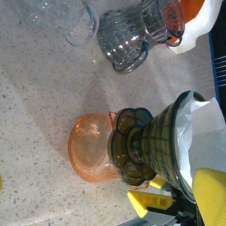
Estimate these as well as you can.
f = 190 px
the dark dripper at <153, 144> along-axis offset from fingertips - 80mm
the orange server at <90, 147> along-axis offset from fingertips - 174mm
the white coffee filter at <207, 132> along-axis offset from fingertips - 91mm
